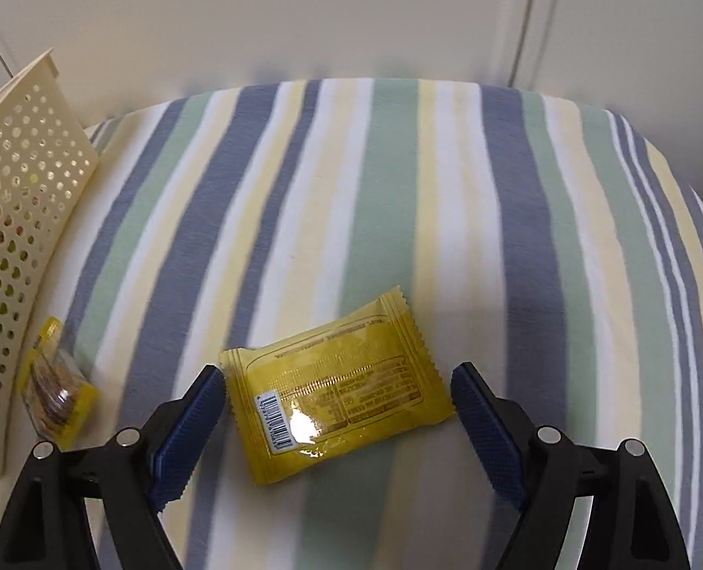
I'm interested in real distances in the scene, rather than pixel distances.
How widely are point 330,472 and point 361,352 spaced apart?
0.143 feet

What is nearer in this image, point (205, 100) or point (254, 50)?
point (254, 50)

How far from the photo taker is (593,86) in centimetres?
15.5

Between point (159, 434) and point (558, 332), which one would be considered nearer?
point (159, 434)

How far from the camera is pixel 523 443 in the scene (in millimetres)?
69

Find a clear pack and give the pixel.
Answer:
[57,393]

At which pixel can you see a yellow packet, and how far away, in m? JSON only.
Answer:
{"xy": [337, 382], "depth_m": 0.109}

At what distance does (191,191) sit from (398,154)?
0.109m

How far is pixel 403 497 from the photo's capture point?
9.5 cm

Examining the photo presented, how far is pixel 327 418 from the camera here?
104 millimetres

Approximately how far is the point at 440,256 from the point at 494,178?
57 millimetres

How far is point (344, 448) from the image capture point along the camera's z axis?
10.1 cm

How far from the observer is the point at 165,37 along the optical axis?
0.483 ft

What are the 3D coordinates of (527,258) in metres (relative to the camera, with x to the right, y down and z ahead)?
(0.076, -0.011, 0.130)

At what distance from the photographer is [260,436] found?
103 mm

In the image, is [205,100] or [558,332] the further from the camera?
[205,100]

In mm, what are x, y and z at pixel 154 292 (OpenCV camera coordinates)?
(-89, 4, 132)

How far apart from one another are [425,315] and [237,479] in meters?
0.092

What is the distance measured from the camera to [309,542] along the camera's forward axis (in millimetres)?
89
